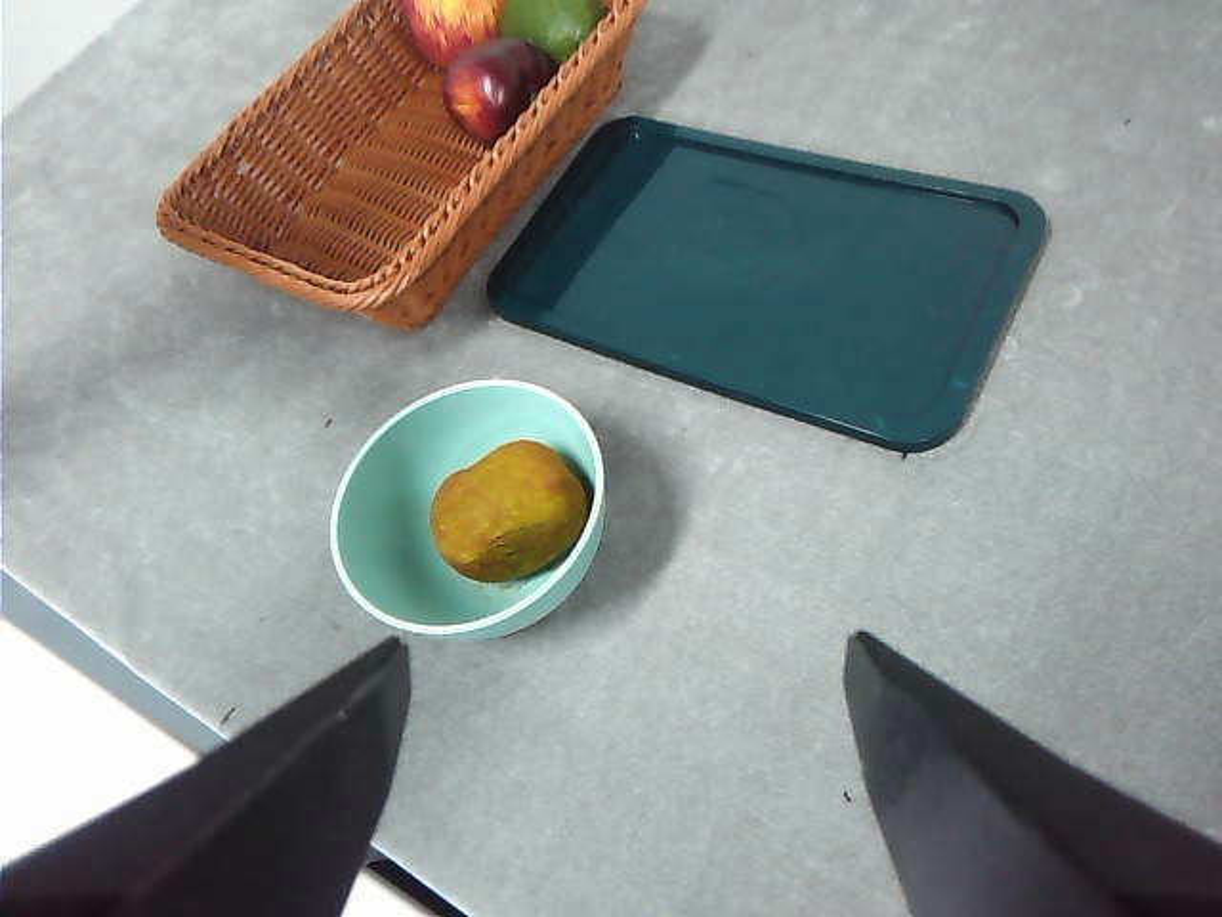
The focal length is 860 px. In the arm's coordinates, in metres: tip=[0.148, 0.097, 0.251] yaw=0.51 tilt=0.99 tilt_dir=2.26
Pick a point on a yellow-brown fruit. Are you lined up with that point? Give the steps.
Yellow-brown fruit: at (510, 509)
Where the gripper would land if lowered straight down: (788, 892)
Offset right in the picture ≈ -0.098 m
Offset up in the picture ≈ 0.140 m
Picture right, in the arm's axes = (cos(yaw), sin(yaw)) = (cos(0.51), sin(0.51)) = (0.873, 0.488)
Picture up, in the arm's axes = (-sin(yaw), cos(yaw)) = (-0.488, 0.873)
Move = offset right * picture right + offset up * picture up = -0.098 * (0.873, 0.488) + 0.140 * (-0.488, 0.873) = (-0.154, 0.074) m
New position = tip + move = (0.148, 0.097) + (-0.154, 0.074) = (-0.006, 0.171) m
Distance to move = sqrt((-0.154)^2 + 0.074^2) = 0.171 m
Lined up (within 0.02 m)? 0.171 >= 0.02, so no
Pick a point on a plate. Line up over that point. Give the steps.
Plate: at (764, 268)
Where the gripper would land if lowered straight down: (788, 892)
Offset right in the picture ≈ 0.017 m (measured in the arm's xy plane; from this camera angle, the point appears left of the landing spot)
Offset up in the picture ≈ 0.293 m
Picture right, in the arm's axes = (cos(yaw), sin(yaw)) = (cos(0.51), sin(0.51)) = (0.873, 0.488)
Picture up, in the arm's axes = (-sin(yaw), cos(yaw)) = (-0.488, 0.873)
Move = offset right * picture right + offset up * picture up = 0.017 * (0.873, 0.488) + 0.293 * (-0.488, 0.873) = (-0.128, 0.264) m
New position = tip + move = (0.148, 0.097) + (-0.128, 0.264) = (0.020, 0.361) m
Distance to move = sqrt((-0.128)^2 + 0.264^2) = 0.293 m
Lined up before moving (within 0.02 m)? 0.293 >= 0.02, so no
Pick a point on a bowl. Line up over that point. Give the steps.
Bowl: at (367, 554)
Where the gripper would land if lowered straight down: (788, 892)
Offset right in the picture ≈ -0.165 m
Offset up in the picture ≈ 0.128 m
Picture right, in the arm's axes = (cos(yaw), sin(yaw)) = (cos(0.51), sin(0.51)) = (0.873, 0.488)
Picture up, in the arm's axes = (-sin(yaw), cos(yaw)) = (-0.488, 0.873)
Move = offset right * picture right + offset up * picture up = -0.165 * (0.873, 0.488) + 0.128 * (-0.488, 0.873) = (-0.207, 0.031) m
New position = tip + move = (0.148, 0.097) + (-0.207, 0.031) = (-0.059, 0.128) m
Distance to move = sqrt((-0.207)^2 + 0.031^2) = 0.209 m
Lined up before moving (within 0.02 m)? 0.209 >= 0.02, so no
